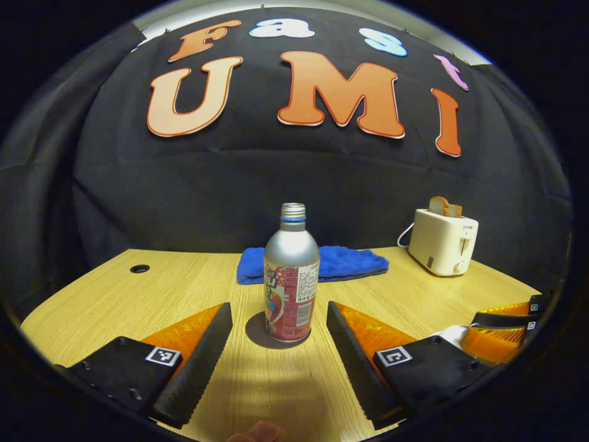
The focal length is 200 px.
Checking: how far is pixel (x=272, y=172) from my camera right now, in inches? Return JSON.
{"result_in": 19}
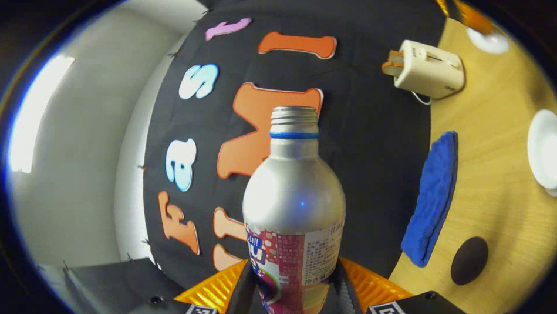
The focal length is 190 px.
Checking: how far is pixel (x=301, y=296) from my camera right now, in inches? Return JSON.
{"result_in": 4}
